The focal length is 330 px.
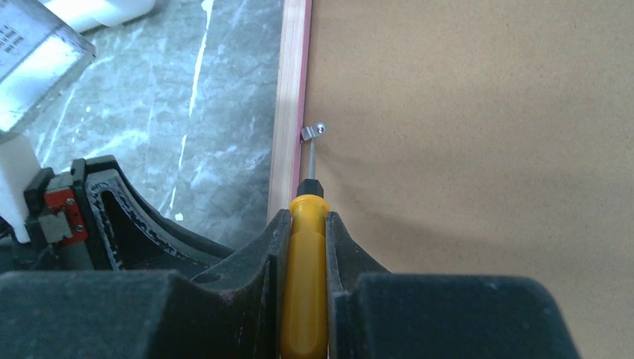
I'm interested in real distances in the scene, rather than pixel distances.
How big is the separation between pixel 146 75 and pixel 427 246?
0.796 feet

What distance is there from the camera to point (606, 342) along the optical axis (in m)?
0.159

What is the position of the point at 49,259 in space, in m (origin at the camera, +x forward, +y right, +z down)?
(0.106, -0.090, 0.027)

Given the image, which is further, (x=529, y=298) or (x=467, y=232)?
(x=467, y=232)

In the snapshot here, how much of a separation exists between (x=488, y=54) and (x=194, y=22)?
20.8cm

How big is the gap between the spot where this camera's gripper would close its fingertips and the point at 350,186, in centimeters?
5.5

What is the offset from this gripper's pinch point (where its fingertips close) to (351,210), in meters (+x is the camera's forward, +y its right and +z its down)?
(0.048, 0.023, 0.001)

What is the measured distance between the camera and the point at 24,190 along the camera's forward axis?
0.109 meters

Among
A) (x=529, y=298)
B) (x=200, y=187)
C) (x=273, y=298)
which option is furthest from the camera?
(x=200, y=187)

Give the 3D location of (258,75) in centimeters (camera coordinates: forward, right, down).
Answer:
(22.9, -4.6, -7.3)

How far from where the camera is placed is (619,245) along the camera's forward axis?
0.159 metres

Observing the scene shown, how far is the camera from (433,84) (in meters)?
0.189

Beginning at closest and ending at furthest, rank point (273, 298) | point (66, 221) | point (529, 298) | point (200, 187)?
point (529, 298) < point (273, 298) < point (66, 221) < point (200, 187)

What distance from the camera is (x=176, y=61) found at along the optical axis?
248mm

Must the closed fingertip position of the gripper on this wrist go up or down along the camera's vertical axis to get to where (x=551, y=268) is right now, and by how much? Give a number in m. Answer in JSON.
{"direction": "down", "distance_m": 0.028}

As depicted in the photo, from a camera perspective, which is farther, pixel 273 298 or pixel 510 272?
pixel 510 272

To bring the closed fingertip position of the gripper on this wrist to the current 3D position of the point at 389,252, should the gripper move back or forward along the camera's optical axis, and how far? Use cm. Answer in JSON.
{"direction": "forward", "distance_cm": 4.0}

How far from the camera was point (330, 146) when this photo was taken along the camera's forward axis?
0.668ft

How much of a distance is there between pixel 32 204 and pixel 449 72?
7.90 inches

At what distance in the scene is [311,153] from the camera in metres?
0.196

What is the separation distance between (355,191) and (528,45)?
0.125 m

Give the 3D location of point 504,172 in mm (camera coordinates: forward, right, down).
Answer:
(175, 98, -3)

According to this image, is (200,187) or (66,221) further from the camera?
(200,187)

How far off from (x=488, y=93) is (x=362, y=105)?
0.071m

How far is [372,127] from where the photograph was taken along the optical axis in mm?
197

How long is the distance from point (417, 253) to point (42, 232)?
168 mm

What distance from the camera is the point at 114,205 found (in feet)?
0.387
